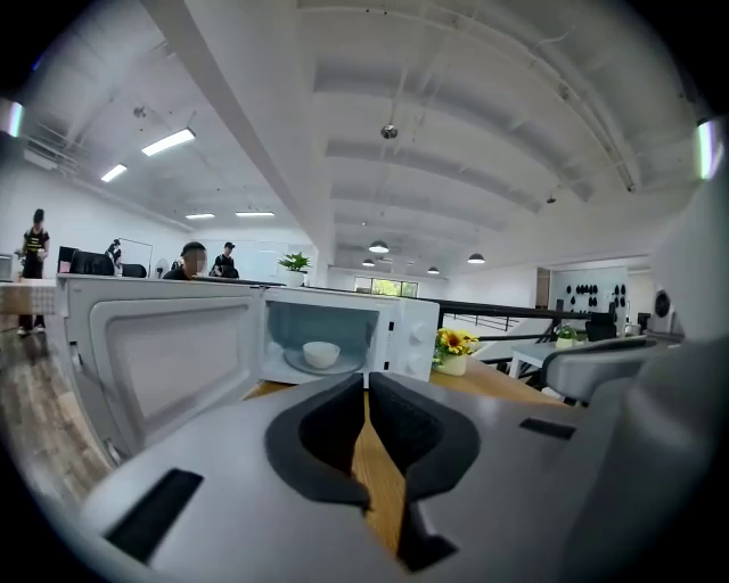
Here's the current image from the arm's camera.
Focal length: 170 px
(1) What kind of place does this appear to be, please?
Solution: A large, white-walled indoor workspace.
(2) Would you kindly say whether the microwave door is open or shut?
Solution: It is open.
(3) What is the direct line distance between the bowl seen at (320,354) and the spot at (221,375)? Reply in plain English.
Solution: The real-world distance between the bowl seen at (320,354) and the spot at (221,375) is approximately 0.24 meters.
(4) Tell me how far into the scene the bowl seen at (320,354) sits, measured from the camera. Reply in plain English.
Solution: The camera is separated from the bowl seen at (320,354) by 0.43 meters.
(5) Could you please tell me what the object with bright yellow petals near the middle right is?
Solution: It is a bunch of yellow flowers in a light-coloured pot.
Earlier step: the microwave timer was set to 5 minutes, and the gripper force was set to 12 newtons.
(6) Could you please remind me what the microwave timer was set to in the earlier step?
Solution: The microwave timer was set to 5 minutes.
